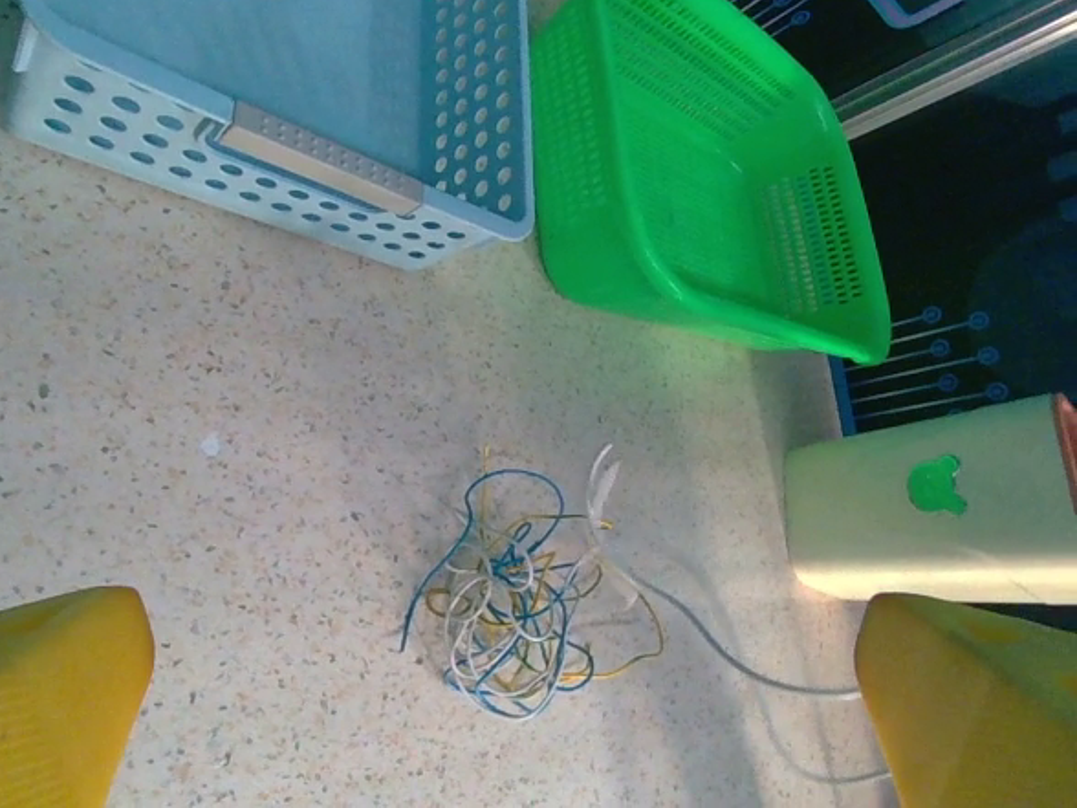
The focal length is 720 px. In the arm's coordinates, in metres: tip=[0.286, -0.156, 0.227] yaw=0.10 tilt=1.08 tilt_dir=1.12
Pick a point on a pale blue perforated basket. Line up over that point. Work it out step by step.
Pale blue perforated basket: at (145, 138)
Going straight down, the gripper lands at: (61, 634)
Error right in the picture ≈ -0.018 m, after correcting for the viewing angle (in raw pixels, the point is right of the landing spot)
Error up in the picture ≈ 0.169 m
Picture right, in the arm's axes = (cos(yaw), sin(yaw)) = (cos(0.10), sin(0.10)) = (0.995, 0.100)
Picture up, in the arm's axes = (-sin(yaw), cos(yaw)) = (-0.100, 0.995)
Move = error right × picture right + error up × picture up = -0.018 × (0.995, 0.100) + 0.169 × (-0.100, 0.995) = (-0.035, 0.166) m
Target = tip + move = (0.286, -0.156) + (-0.035, 0.166) = (0.251, 0.010) m
Length of the move = √((-0.035)² + 0.166²) = 0.170 m
Lined up to begin with (within 0.02 m)? 0.170 ≥ 0.02, so no
